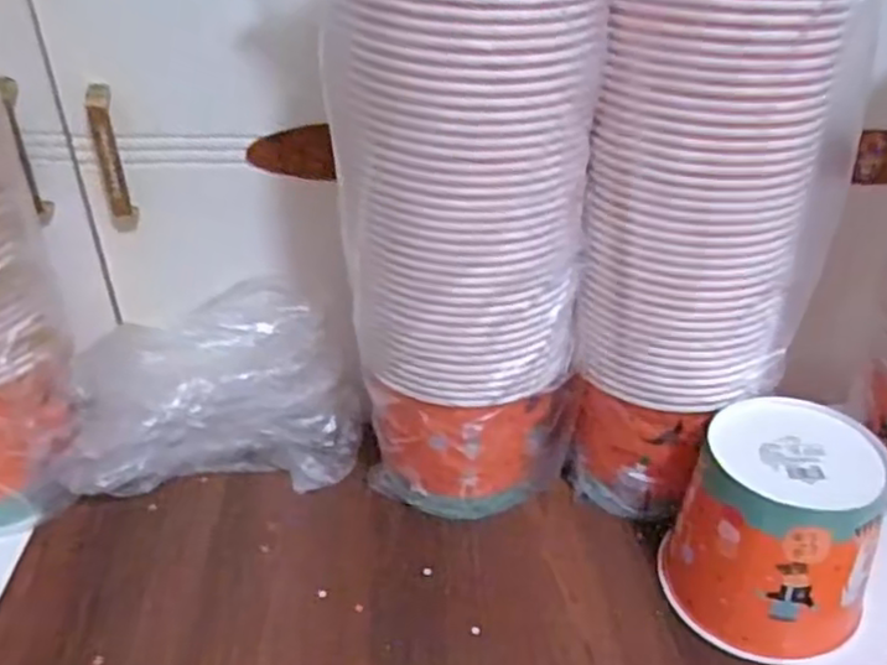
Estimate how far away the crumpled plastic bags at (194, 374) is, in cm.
67.7
